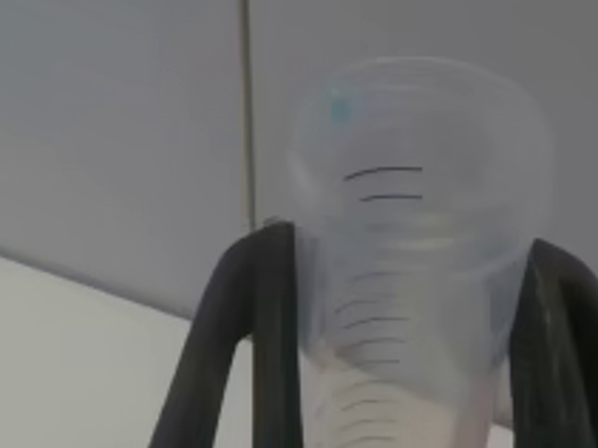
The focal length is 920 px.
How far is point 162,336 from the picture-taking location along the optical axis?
436 mm

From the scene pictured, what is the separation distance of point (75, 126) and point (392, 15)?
0.524 ft

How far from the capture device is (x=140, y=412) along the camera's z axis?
0.401m

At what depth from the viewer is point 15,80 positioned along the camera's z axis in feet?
1.301

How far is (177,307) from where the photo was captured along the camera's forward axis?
44.2cm

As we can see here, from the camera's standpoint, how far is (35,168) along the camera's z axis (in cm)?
42.7

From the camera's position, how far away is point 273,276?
11.7 cm

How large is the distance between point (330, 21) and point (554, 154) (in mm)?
86

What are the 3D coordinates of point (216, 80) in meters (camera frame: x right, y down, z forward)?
(-0.030, -0.052, 0.349)

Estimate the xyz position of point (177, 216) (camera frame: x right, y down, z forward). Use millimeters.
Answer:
(-53, -2, 405)

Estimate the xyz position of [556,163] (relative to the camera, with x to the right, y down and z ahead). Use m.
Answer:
(0.086, -0.020, 0.307)

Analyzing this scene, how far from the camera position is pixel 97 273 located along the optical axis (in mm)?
455

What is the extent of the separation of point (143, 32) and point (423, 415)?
25.7 cm

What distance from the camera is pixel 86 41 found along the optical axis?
36.6 centimetres

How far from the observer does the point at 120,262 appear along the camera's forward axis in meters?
0.441
